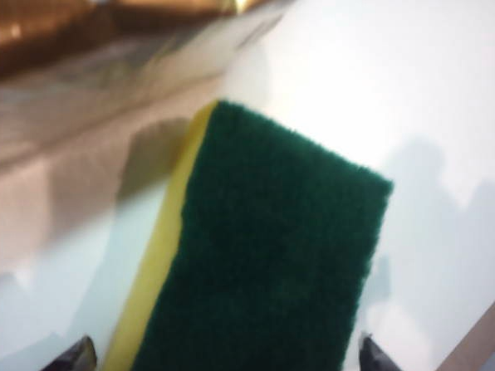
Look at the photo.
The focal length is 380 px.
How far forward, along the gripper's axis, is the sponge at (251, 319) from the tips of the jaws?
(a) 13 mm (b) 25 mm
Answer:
(a)
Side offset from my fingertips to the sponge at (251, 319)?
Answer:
right by 6 mm
